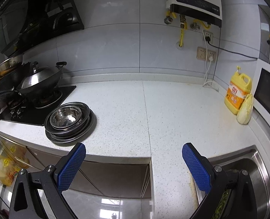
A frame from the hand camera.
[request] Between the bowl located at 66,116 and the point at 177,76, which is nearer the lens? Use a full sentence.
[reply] Checking the point at 177,76 against the bowl located at 66,116, the one with less depth is the bowl located at 66,116.
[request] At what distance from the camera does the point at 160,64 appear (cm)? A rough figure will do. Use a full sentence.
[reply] The point at 160,64 appears at a camera distance of 74 centimeters.
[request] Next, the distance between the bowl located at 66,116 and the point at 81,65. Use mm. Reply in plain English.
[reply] Straight-line distance, the bowl located at 66,116 to the point at 81,65: 487 millimeters.
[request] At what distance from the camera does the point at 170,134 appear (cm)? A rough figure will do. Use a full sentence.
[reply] The camera is separated from the point at 170,134 by 39 centimeters.
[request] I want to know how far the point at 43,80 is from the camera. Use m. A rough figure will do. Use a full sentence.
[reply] Looking through the camera, the point at 43,80 is about 0.44 meters away.
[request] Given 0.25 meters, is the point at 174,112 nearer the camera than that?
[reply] Nope
